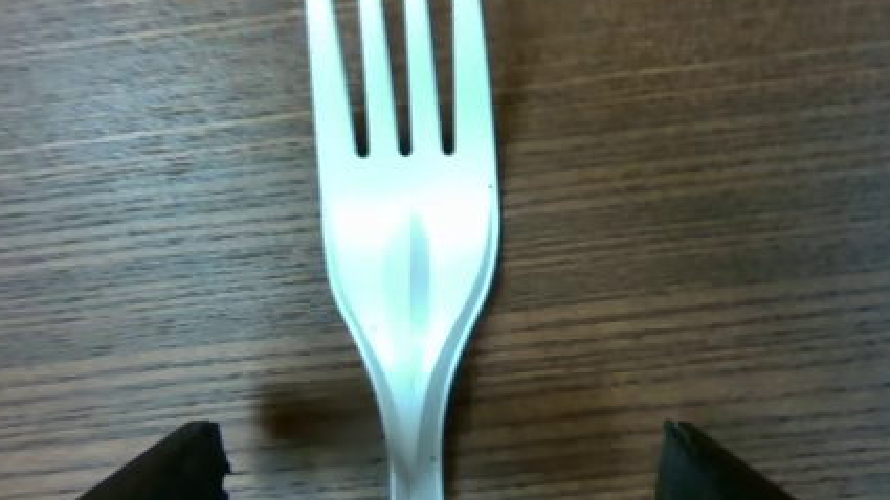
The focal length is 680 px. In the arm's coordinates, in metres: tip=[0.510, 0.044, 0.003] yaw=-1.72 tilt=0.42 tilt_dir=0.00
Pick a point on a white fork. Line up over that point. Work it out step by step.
White fork: pixel (409, 203)
Spot straight below the gripper: (443, 425)
Error right in the picture: about -0.005 m
Error up in the picture: about 0.035 m
Picture right, in the arm's axes = (cos(yaw), sin(yaw)) = (cos(-1.72), sin(-1.72)) = (-0.149, -0.989)
Picture up, in the arm's axes = (-sin(yaw), cos(yaw)) = (0.989, -0.149)
Move = error right * picture right + error up * picture up = -0.005 * (-0.149, -0.989) + 0.035 * (0.989, -0.149) = (0.035, 0.000) m
Goal = tip + move = (0.510, 0.044) + (0.035, 0.000) = (0.545, 0.044) m
Distance to move = sqrt(0.035^2 + 0.000^2) = 0.035 m
Already lined up (within 0.02 m)? 0.035 >= 0.02, so no
